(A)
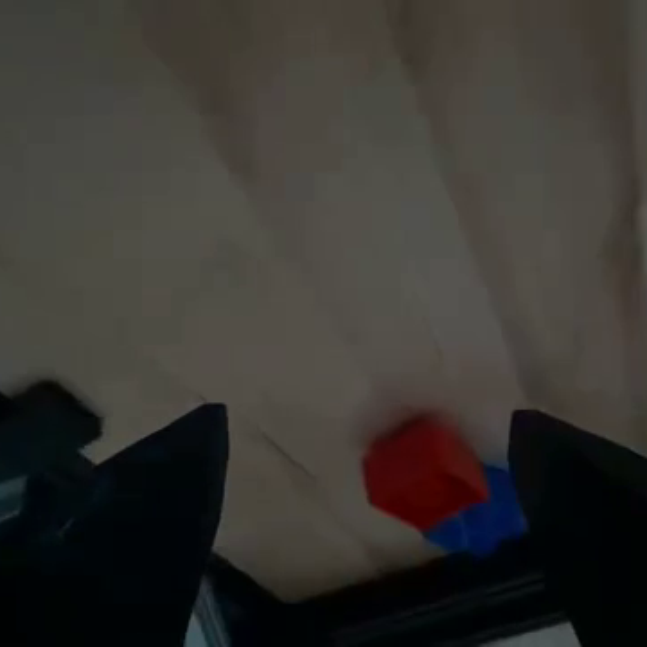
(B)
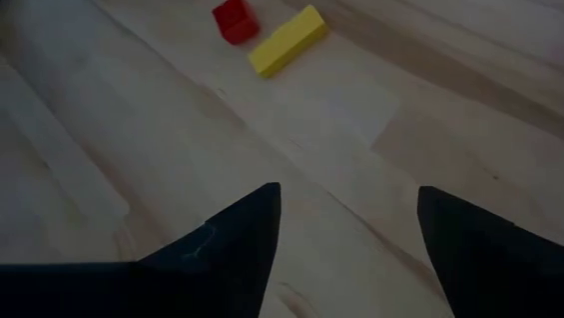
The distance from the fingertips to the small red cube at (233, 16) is 24 centimetres.
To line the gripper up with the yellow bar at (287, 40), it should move 4 centimetres to the left and 4 centimetres up.
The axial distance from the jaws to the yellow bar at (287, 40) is 20 centimetres.
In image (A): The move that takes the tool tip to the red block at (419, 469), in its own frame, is 2 centimetres to the right, 6 centimetres down and 8 centimetres forward.
